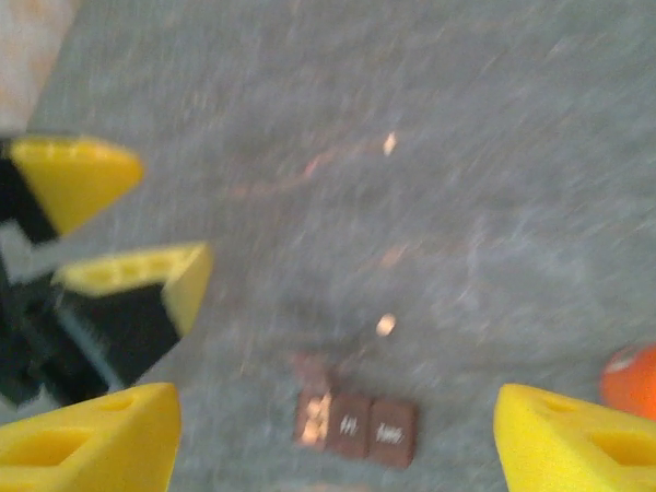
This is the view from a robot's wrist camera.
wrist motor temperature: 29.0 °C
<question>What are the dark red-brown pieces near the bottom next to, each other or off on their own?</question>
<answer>The dark red-brown pieces are next to each other in a row.</answer>
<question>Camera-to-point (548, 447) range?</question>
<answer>2.8 inches from the camera.</answer>
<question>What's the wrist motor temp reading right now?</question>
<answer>The wrist motor temperature is 29.0 °C.</answer>
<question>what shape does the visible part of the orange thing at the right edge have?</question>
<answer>Rounded</answer>
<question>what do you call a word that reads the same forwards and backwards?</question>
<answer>A palindrome</answer>
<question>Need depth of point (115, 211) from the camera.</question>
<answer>About 18.5 inches from the camera.</answer>
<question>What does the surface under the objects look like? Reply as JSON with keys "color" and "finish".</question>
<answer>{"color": "grey", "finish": "mottled"}</answer>
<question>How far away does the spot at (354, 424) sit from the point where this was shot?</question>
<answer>It's 11.3 inches away.</answer>
